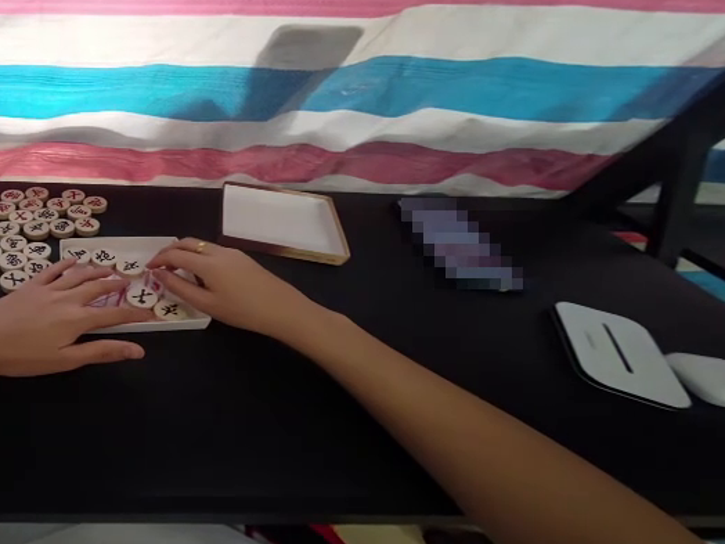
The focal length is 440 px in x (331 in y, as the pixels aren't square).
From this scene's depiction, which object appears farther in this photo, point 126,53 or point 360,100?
point 360,100

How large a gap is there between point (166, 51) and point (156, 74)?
0.033 metres

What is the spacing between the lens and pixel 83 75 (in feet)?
0.995

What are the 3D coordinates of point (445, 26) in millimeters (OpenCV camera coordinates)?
(78, -274, 440)

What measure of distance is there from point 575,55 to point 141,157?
0.401 m

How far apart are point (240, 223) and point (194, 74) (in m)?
0.208

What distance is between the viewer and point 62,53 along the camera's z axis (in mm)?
267

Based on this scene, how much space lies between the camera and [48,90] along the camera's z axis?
0.987ft

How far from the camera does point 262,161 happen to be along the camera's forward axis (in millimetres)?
547

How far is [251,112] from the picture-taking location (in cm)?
41.9

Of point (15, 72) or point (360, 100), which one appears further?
point (360, 100)

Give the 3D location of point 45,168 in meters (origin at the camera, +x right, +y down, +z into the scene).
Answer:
(-0.315, -0.141, 0.415)

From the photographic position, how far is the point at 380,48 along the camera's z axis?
433 mm

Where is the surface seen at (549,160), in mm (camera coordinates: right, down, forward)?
(199, -180, 709)

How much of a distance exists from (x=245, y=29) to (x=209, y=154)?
19.1 centimetres

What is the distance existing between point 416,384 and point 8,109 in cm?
41.9

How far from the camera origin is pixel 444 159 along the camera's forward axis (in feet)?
2.090

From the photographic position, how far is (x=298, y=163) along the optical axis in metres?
0.552

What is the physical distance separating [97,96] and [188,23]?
0.114m

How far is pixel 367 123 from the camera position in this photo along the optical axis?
514 millimetres
